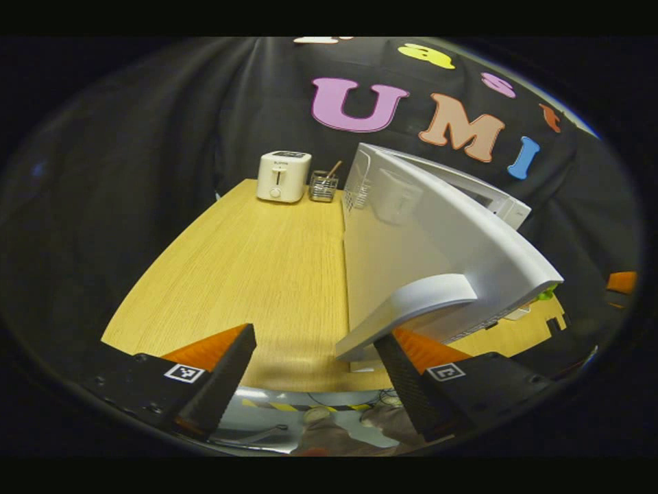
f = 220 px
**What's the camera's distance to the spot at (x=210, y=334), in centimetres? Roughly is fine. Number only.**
23

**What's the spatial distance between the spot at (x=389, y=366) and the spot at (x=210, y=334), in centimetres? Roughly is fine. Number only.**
23

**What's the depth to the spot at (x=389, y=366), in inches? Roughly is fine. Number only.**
4

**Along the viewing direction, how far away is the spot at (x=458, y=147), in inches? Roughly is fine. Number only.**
25

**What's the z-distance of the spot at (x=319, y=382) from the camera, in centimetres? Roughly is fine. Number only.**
21

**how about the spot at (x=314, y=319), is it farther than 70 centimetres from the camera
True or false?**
false

